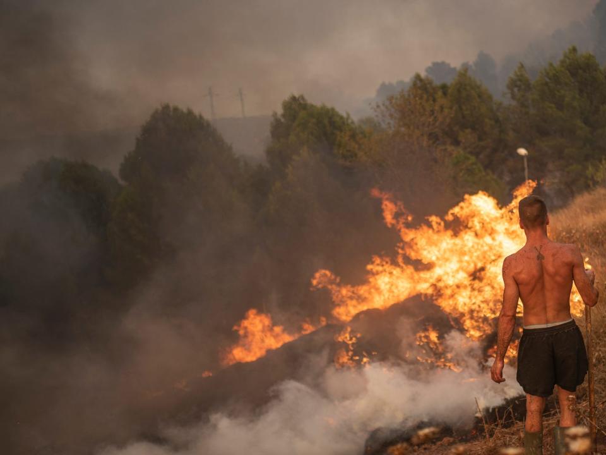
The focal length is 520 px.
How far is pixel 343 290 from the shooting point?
21.7 m

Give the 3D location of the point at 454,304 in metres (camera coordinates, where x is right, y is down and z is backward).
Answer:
(3.26, 1.66, -11.22)

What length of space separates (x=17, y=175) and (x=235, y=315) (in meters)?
19.1

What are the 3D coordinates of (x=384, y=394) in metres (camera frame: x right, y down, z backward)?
(1.45, 2.97, -9.28)

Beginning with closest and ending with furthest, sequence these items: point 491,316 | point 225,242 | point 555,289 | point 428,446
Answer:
point 555,289
point 428,446
point 491,316
point 225,242

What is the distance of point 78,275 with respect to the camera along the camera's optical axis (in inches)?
996

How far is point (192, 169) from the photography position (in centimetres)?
2639

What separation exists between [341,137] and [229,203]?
7623mm

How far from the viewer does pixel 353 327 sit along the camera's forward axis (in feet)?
37.8

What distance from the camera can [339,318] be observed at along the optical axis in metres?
19.4

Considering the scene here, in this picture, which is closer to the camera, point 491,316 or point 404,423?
point 404,423

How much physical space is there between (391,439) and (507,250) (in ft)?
17.6

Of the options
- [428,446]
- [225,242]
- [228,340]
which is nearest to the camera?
[428,446]

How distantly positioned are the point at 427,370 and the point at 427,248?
13.2 ft

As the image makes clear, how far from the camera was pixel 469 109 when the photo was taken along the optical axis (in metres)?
30.1

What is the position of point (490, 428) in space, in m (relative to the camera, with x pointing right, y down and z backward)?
(2.75, 2.93, -7.64)

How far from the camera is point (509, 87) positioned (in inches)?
1225

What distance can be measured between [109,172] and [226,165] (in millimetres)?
8464

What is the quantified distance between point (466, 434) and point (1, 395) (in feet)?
55.1

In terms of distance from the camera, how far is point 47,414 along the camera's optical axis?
659 inches

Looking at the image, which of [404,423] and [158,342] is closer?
[404,423]

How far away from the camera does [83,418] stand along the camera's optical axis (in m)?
13.6

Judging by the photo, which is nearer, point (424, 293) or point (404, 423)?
point (404, 423)
